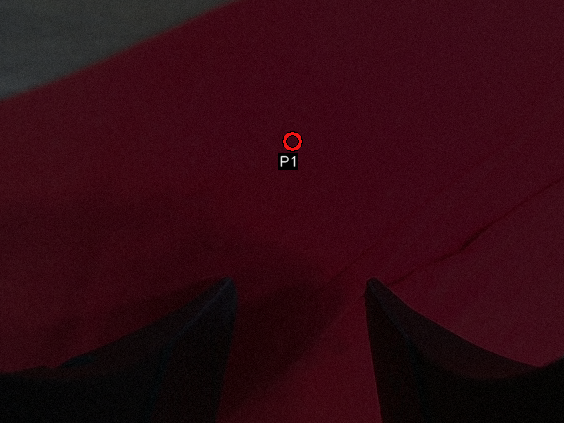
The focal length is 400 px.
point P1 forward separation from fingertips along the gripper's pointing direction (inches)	2
